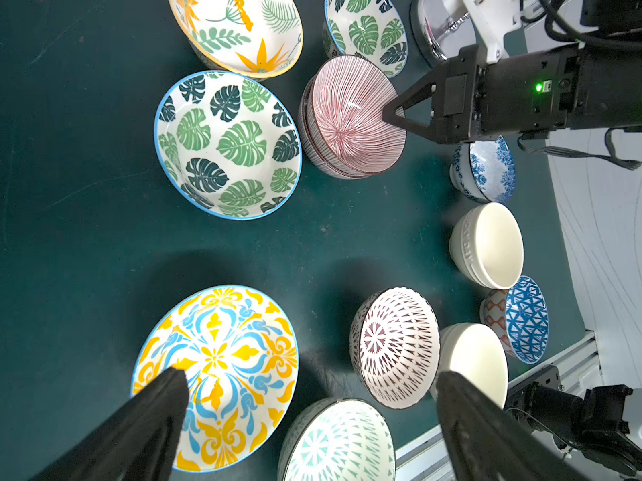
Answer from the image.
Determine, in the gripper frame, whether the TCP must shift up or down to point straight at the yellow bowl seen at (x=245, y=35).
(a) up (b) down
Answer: (a) up
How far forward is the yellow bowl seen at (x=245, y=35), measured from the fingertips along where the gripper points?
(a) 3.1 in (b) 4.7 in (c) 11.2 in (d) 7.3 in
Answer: (c) 11.2 in
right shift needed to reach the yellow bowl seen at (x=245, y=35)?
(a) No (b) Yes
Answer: (a) No
